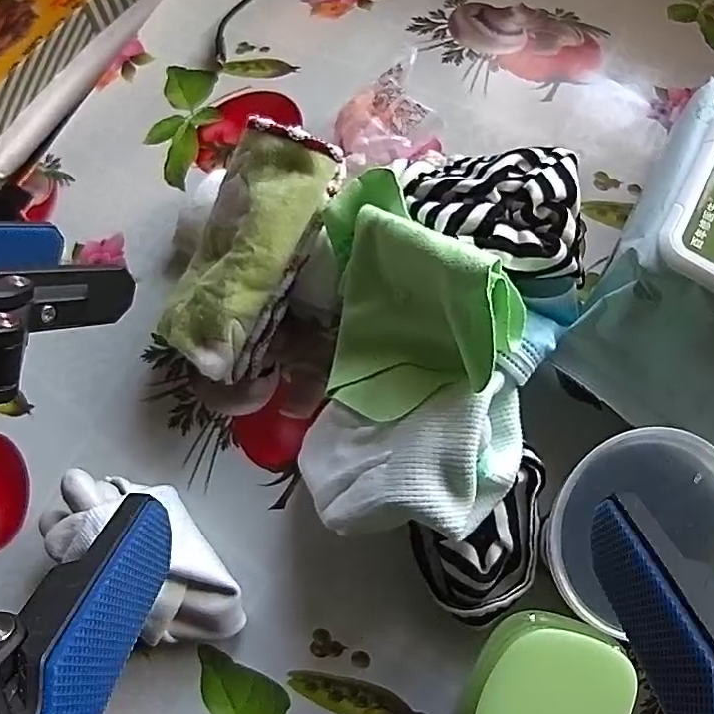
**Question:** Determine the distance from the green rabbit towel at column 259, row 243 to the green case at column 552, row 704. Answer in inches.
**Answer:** About 7.9 inches

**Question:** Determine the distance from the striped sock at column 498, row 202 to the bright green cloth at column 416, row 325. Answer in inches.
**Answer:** About 2.2 inches

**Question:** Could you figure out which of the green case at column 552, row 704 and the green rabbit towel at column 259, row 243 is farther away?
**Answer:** The green rabbit towel

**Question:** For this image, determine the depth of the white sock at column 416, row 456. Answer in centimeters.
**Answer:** About 20.1 centimeters

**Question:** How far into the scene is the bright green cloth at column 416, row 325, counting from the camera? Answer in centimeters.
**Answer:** About 22.8 centimeters

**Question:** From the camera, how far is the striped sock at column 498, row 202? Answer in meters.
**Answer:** About 0.225 meters

